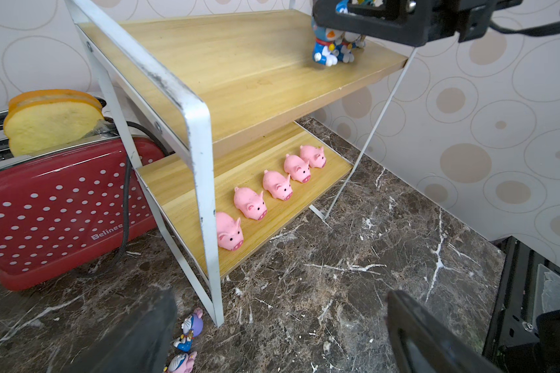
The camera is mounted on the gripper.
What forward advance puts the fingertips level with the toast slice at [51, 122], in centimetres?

About 22 cm.

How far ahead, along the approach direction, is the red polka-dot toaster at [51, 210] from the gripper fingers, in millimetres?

Still 177 mm.

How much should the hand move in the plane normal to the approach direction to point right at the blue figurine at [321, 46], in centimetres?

It's 4 cm right and 9 cm up.

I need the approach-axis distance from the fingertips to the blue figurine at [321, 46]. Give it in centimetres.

About 15 cm, forward only.

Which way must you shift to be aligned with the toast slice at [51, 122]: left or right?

Confirmed: left.

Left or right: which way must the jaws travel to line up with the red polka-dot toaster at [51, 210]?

My answer: left.

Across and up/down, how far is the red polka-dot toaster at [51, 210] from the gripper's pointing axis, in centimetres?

It's 30 cm left and 8 cm down.

